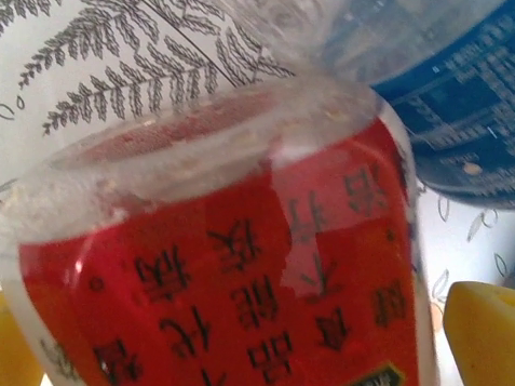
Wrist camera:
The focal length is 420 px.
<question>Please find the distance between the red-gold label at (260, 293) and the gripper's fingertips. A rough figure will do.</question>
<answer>4 cm</answer>
